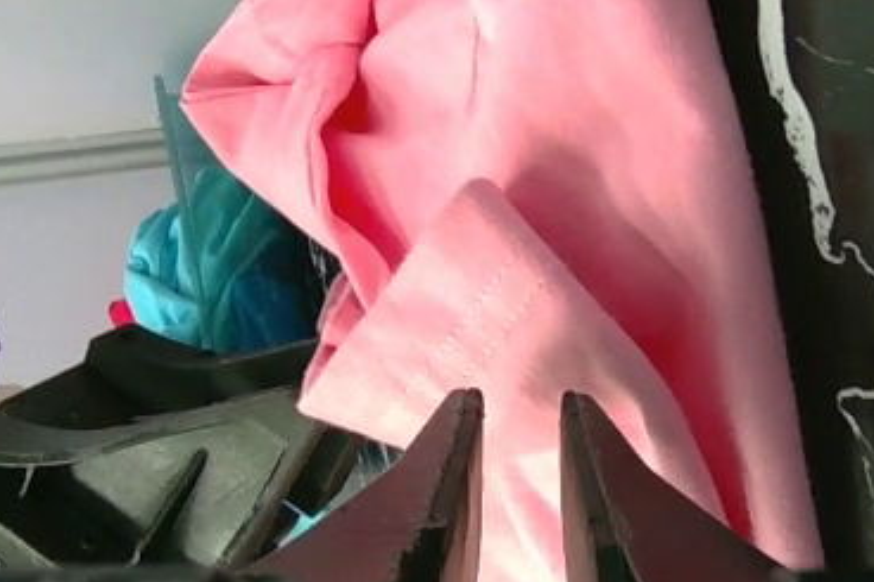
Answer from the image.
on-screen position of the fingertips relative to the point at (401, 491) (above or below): above
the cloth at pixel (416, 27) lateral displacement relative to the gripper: 25 mm to the left
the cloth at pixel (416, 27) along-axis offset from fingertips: 115 mm
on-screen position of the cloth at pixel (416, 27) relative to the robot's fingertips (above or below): above
